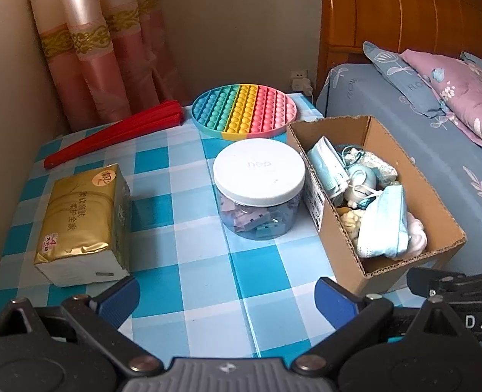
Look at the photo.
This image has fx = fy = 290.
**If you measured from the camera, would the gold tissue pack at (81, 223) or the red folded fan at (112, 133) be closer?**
The gold tissue pack

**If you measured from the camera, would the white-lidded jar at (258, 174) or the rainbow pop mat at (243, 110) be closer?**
The white-lidded jar

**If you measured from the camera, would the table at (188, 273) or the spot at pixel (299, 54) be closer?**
The table at (188, 273)

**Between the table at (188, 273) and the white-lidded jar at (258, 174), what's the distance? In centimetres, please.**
12.8 cm

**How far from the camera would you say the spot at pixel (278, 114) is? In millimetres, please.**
498 mm

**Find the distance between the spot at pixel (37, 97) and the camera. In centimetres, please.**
47.9 cm

